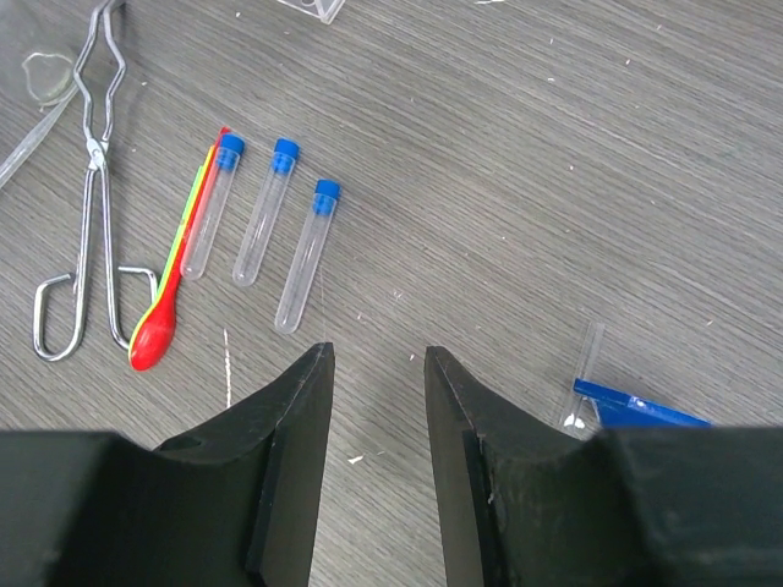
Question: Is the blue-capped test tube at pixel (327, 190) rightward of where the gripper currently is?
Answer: no

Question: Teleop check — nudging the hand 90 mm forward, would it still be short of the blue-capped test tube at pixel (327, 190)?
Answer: yes

